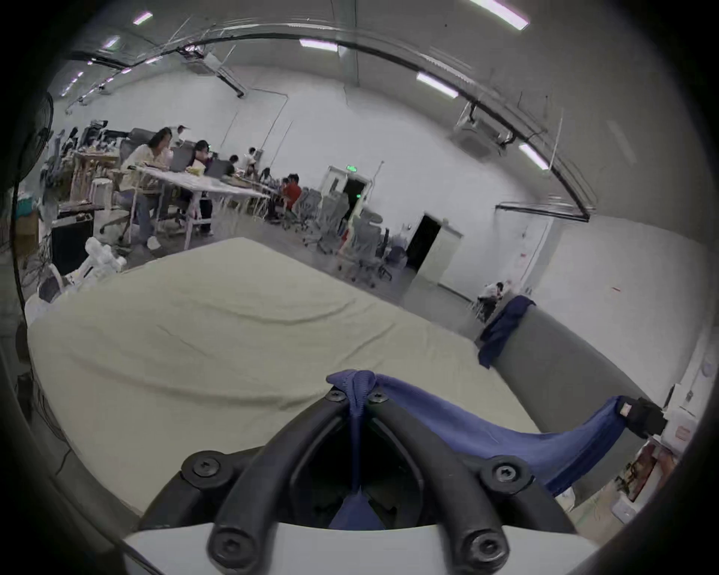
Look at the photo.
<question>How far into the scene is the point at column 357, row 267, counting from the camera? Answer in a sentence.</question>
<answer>It's 3.60 m away.</answer>
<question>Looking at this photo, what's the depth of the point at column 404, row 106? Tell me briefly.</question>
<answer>Depth: 5.53 m.</answer>
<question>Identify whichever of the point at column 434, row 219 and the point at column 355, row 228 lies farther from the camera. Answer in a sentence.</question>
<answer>The point at column 434, row 219 is farther.</answer>
